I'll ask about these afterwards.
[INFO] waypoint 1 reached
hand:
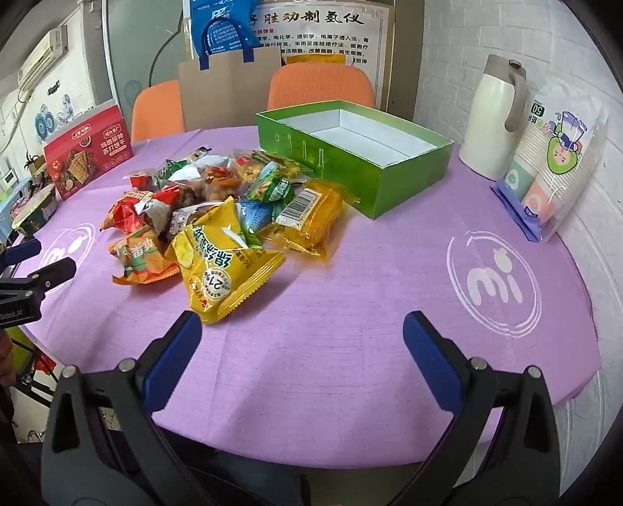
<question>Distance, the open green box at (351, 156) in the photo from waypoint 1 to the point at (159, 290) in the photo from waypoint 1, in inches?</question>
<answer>9.7 inches</answer>
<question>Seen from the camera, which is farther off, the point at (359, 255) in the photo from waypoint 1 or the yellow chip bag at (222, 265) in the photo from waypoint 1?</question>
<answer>The point at (359, 255) in the photo from waypoint 1</answer>
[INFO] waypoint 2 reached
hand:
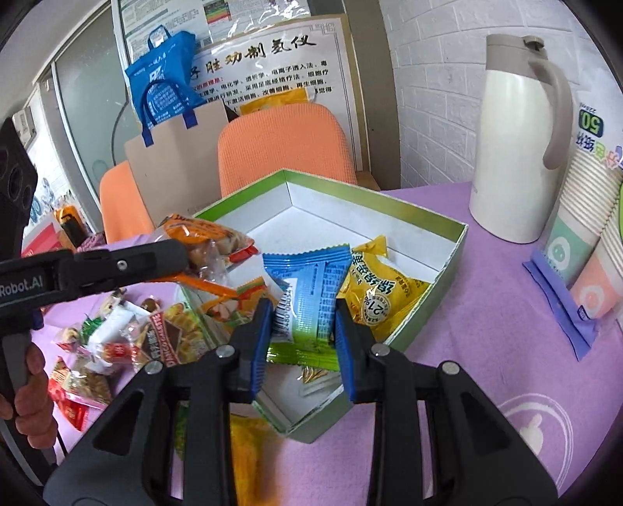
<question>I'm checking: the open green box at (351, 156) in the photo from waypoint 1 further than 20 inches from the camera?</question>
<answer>No</answer>
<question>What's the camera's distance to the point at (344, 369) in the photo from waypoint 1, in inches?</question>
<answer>6.2 inches</answer>
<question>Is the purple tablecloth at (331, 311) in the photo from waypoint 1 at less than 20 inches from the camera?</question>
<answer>Yes</answer>
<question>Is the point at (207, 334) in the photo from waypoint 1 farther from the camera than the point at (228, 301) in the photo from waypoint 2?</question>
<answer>No</answer>
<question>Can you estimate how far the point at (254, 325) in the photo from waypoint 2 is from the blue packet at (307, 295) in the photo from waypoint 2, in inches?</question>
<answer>1.1 inches</answer>
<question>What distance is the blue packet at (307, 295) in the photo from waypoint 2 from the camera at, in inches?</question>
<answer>4.2 inches</answer>
